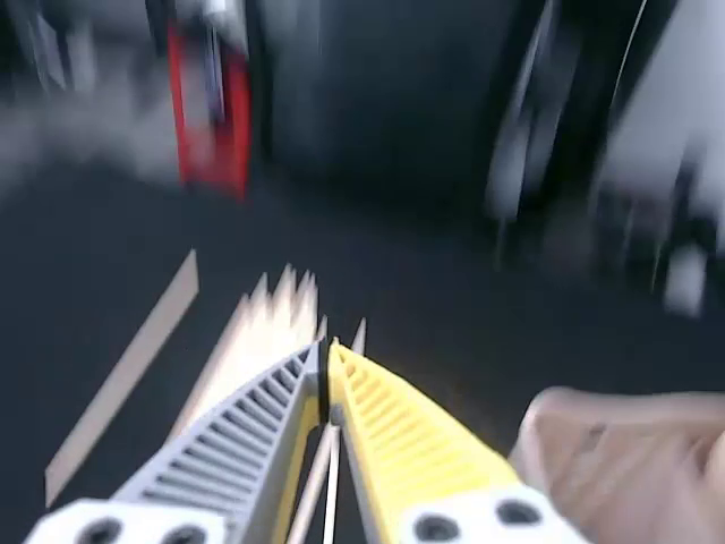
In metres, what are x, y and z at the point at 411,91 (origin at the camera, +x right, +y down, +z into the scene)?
(0.085, -0.240, 0.714)

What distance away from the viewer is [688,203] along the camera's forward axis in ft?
4.618

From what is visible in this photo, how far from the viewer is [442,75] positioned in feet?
2.261

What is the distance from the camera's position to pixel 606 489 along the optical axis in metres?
0.246

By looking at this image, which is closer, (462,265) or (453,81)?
(462,265)

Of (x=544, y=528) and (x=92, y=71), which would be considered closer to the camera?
(x=544, y=528)

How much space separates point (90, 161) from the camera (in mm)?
551

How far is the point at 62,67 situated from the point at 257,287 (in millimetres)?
2045

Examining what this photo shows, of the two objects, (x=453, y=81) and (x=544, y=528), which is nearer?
(x=544, y=528)

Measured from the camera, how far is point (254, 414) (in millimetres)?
100

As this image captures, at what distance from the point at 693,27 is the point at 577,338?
1.250m

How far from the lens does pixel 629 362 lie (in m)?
0.418

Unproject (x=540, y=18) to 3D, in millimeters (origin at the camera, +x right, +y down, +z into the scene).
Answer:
(232, -299, 628)

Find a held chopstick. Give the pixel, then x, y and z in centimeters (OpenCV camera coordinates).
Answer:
(320,482), at (-1.9, 14.1, 33.5)

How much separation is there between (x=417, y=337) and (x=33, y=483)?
0.931 ft

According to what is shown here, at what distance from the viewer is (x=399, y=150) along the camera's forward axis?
0.776m

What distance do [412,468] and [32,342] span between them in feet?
1.314

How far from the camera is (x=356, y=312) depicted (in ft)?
1.429
